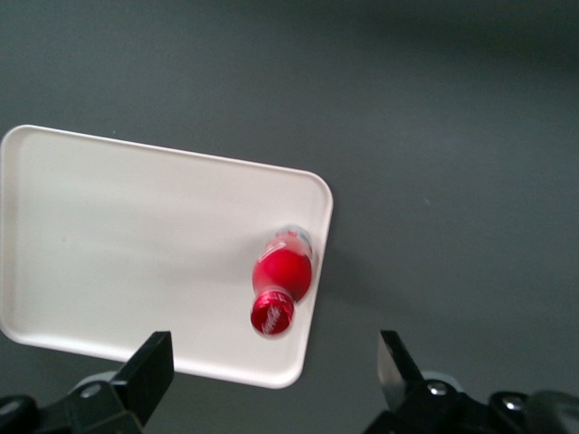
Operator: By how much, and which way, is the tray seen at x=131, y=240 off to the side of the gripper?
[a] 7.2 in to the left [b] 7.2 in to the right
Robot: a
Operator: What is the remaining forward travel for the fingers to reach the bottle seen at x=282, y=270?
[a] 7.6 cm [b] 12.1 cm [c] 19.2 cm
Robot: b
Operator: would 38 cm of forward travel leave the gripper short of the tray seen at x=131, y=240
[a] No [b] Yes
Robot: a
